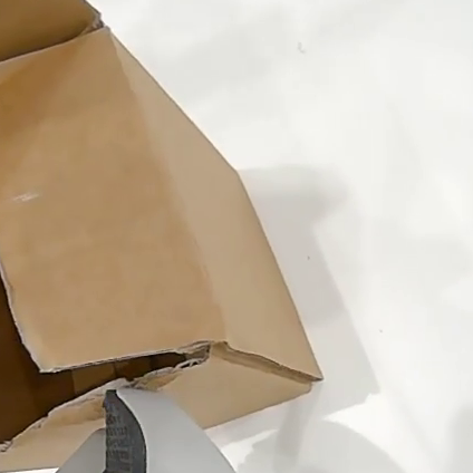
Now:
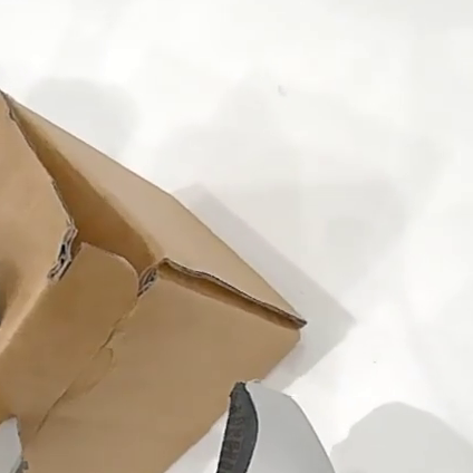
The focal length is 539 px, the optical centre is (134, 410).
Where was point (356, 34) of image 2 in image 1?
[382, 1]
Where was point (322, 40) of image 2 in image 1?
[347, 5]
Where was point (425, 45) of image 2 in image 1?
[453, 17]
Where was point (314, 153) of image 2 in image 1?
[331, 118]
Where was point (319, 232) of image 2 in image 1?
[332, 200]
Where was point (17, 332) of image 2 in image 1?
moved
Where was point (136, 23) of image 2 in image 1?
out of view
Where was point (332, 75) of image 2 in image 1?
[356, 40]
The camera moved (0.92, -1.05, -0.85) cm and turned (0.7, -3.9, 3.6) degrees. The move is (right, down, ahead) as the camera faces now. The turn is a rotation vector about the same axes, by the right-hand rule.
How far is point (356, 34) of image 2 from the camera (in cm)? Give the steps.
Match in image 1: (382, 1)
Lens distortion: too large to triangulate
Estimated depth ≈ 15.8 cm
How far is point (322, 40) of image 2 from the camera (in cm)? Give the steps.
Match in image 1: (347, 5)
Lens distortion: too large to triangulate
Estimated depth ≈ 16.4 cm
